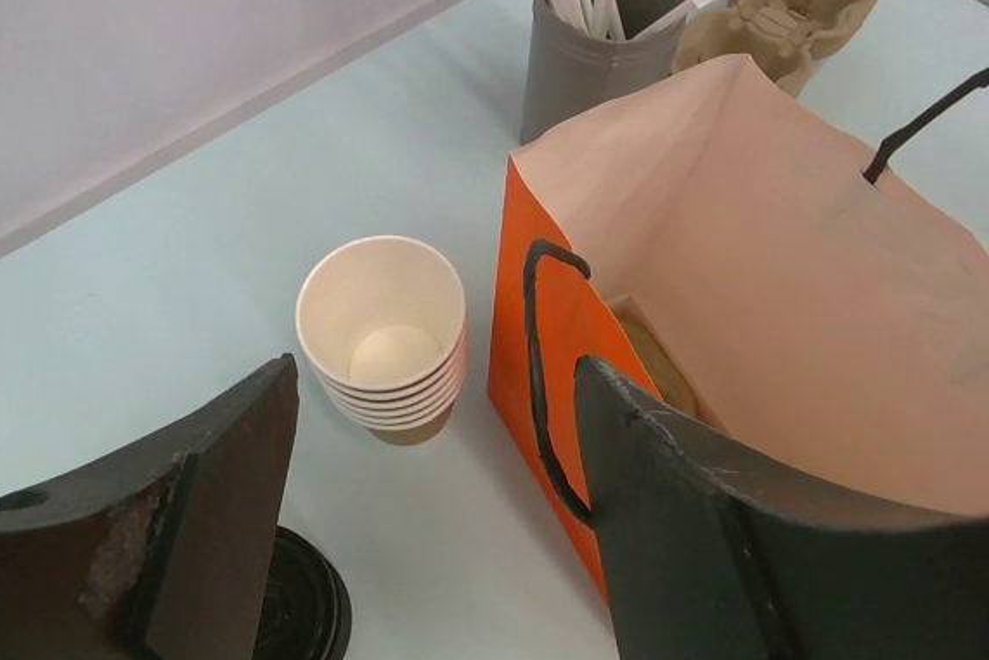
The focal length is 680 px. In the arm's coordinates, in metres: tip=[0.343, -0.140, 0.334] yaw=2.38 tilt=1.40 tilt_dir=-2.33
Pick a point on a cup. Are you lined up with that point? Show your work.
Cup: pixel (383, 328)
Going straight down, the gripper lands at: (467, 570)
Offset right in the image ≈ -0.049 m
Offset up in the image ≈ 0.140 m
Image right, in the arm's axes = (cos(yaw), sin(yaw)) = (cos(2.38), sin(2.38)) = (-0.724, 0.690)
Image up, in the arm's axes = (-sin(yaw), cos(yaw)) = (-0.690, -0.724)
Move = offset right * image right + offset up * image up = -0.049 * (-0.724, 0.690) + 0.140 * (-0.690, -0.724) = (-0.061, -0.135) m
Goal = tip + move = (0.343, -0.140) + (-0.061, -0.135) = (0.282, -0.275) m
Distance to move = sqrt((-0.061)^2 + (-0.135)^2) = 0.148 m
Lined up (within 0.02 m)? 0.148 >= 0.02, so no
